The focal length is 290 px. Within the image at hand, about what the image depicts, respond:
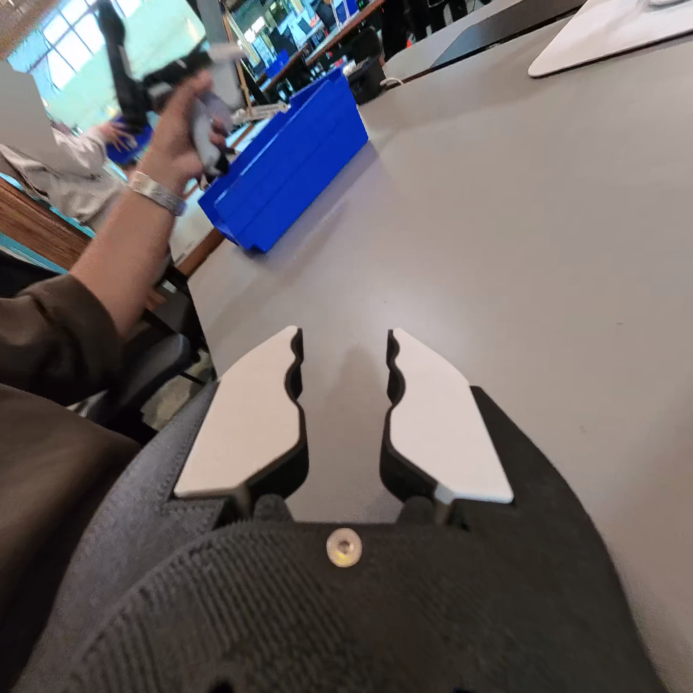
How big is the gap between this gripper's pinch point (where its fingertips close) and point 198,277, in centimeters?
63.8

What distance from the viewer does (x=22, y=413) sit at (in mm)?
253

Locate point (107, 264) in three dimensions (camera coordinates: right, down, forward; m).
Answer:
(-0.314, -0.107, 0.382)

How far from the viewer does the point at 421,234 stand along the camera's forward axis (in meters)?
0.273

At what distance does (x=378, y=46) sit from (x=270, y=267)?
0.526m

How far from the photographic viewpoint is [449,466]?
2.72 inches

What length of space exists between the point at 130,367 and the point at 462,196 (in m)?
0.466

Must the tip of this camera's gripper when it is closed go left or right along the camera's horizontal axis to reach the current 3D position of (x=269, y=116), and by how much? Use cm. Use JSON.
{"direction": "left", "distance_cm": 30.0}

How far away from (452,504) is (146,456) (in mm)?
72

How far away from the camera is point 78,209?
1.196 metres

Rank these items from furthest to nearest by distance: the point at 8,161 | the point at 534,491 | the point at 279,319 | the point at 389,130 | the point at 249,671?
the point at 8,161 > the point at 389,130 > the point at 279,319 > the point at 534,491 > the point at 249,671

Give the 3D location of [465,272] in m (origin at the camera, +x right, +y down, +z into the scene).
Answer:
(0.089, -0.055, 0.217)

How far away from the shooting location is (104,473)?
260 mm

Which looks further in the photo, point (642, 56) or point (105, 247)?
point (105, 247)

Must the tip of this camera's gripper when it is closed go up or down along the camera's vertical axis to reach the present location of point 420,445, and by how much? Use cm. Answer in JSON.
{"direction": "down", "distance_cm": 3.2}

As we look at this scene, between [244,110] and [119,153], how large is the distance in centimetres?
61.4

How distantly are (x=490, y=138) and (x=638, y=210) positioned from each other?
181mm

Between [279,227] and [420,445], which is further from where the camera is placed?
[279,227]

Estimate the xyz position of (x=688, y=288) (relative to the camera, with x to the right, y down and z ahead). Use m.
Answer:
(0.158, -0.027, 0.134)

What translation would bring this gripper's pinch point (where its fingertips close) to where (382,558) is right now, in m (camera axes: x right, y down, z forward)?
(0.007, 0.043, -0.097)

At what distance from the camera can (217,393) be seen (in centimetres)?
8.9

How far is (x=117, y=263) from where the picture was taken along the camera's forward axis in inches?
15.20

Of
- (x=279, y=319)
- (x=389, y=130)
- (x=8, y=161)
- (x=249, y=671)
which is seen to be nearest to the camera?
(x=249, y=671)

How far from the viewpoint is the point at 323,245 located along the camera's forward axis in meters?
0.380

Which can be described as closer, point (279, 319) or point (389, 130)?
point (279, 319)

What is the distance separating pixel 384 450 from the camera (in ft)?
0.248

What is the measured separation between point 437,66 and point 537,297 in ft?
1.843
